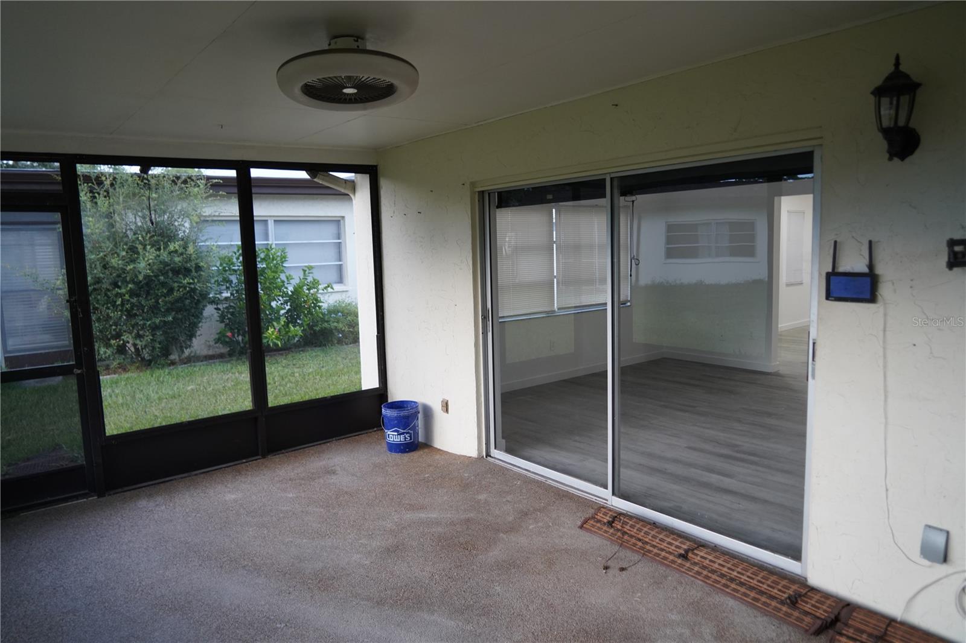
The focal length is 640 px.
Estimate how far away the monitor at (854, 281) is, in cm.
273.0
